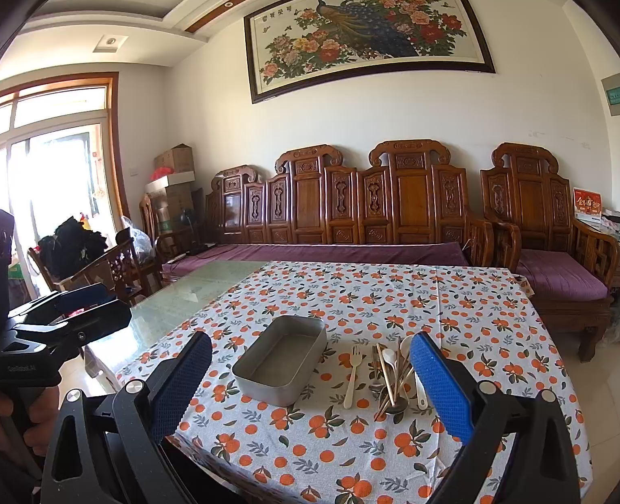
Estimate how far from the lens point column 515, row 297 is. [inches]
21.1 in
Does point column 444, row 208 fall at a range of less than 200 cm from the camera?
yes
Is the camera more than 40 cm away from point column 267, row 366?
yes
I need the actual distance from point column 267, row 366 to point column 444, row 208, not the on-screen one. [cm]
134.2 cm
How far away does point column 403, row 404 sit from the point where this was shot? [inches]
12.5 in
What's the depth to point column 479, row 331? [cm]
45.6 cm
